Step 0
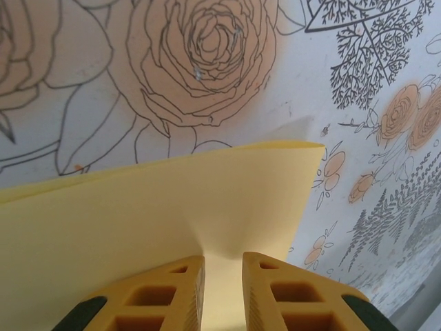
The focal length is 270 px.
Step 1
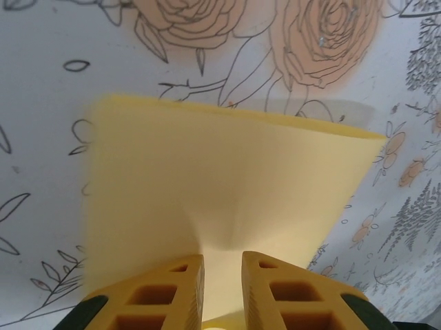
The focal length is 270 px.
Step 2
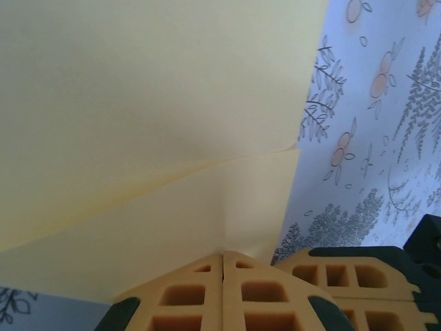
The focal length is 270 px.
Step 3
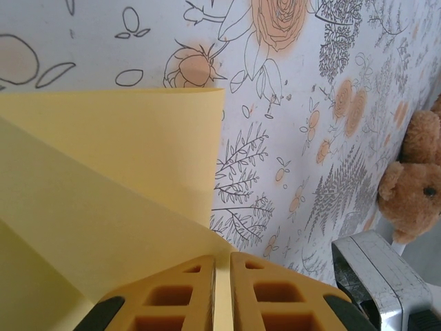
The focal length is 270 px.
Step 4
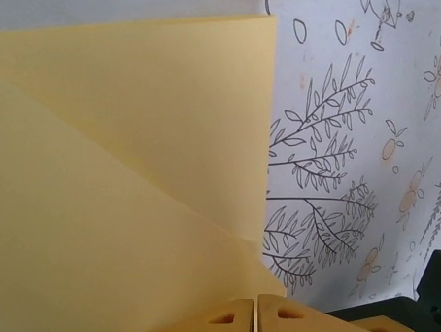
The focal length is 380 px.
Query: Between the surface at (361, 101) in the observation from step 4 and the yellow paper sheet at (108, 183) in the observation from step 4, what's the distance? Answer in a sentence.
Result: The real-world distance between the surface at (361, 101) in the observation from step 4 and the yellow paper sheet at (108, 183) in the observation from step 4 is approximately 81 millimeters.
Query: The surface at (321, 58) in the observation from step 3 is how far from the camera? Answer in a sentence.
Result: The z-distance from the camera to the surface at (321, 58) in the observation from step 3 is 149 millimeters.
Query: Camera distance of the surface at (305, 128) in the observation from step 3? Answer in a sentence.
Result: In camera coordinates, the surface at (305, 128) in the observation from step 3 has a depth of 164 millimeters.
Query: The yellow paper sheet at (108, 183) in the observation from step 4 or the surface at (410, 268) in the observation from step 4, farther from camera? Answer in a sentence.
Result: Seen from the camera, of the yellow paper sheet at (108, 183) in the observation from step 4 and the surface at (410, 268) in the observation from step 4 the further one is the surface at (410, 268) in the observation from step 4.
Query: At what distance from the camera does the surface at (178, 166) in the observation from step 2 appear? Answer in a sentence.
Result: The distance between the lens and the surface at (178, 166) in the observation from step 2 is 70 millimeters.
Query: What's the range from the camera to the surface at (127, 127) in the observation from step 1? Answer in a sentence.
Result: Seen from the camera, the surface at (127, 127) in the observation from step 1 lies at a depth of 61 millimeters.
